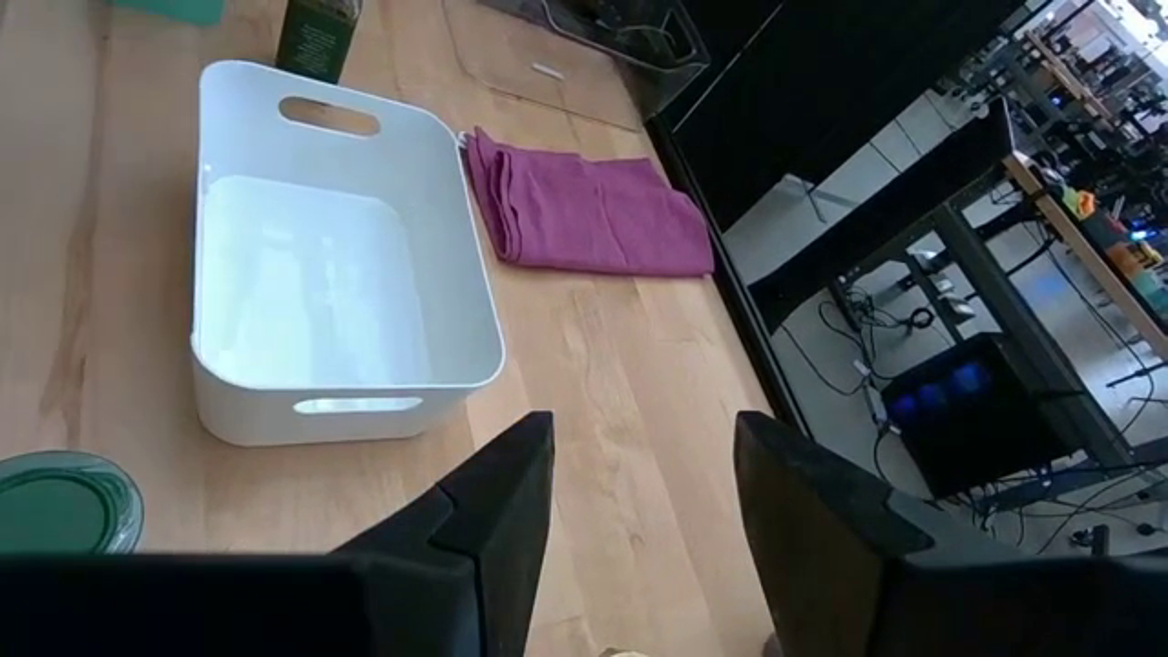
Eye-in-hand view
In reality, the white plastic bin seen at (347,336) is 16.0 cm wide.
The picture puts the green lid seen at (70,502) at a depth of 16.4 cm.
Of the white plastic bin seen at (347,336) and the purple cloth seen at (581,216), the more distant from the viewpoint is the purple cloth.
